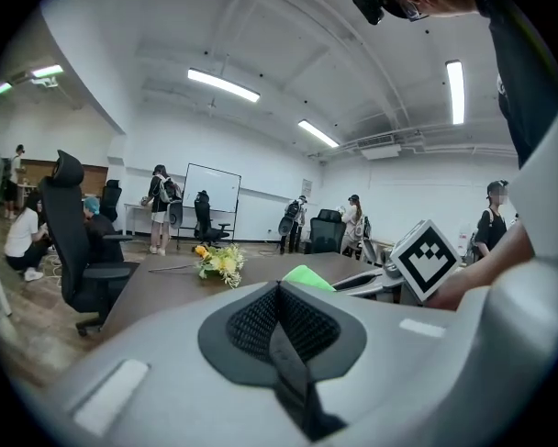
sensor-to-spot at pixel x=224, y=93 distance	2.04 metres
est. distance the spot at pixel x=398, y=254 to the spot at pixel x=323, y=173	5.26 metres
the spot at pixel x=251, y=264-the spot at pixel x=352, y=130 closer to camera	The spot at pixel x=251, y=264
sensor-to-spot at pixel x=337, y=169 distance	4.35 metres
